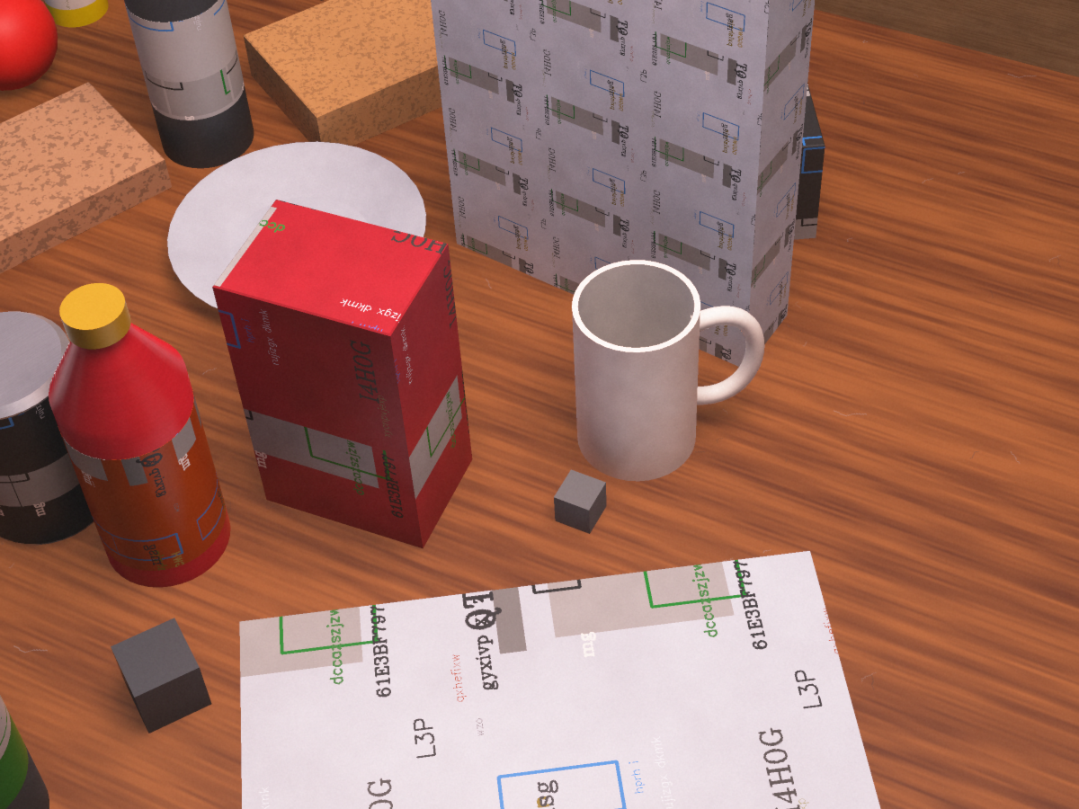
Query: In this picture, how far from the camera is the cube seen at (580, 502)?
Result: 93.7 centimetres
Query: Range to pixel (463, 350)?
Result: 104.0 centimetres
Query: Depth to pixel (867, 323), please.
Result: 104.0 centimetres
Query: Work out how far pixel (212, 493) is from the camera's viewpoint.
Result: 92.1 centimetres
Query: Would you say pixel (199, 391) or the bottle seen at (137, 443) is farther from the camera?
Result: Pixel (199, 391)
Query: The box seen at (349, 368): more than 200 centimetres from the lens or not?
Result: No
